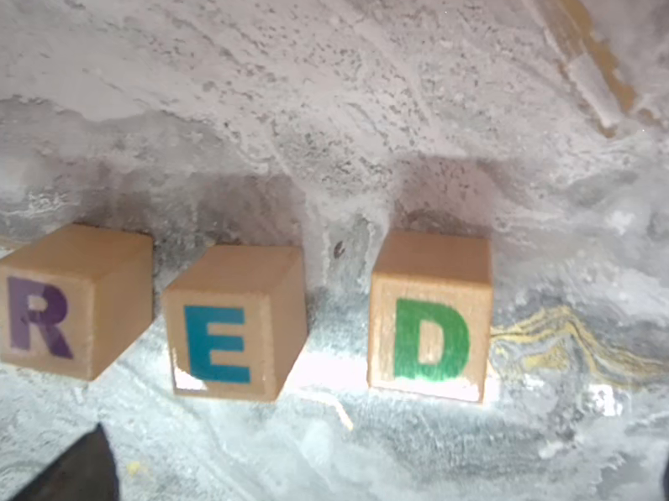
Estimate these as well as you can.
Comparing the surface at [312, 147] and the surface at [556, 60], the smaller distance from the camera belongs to the surface at [556, 60].
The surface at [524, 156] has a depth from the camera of 14.9 centimeters.
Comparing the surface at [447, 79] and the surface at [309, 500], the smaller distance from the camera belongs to the surface at [447, 79].
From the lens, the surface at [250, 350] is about 15.4 centimeters away.
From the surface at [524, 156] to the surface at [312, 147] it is 6.0 centimeters.
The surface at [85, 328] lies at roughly 16.4 centimeters from the camera.
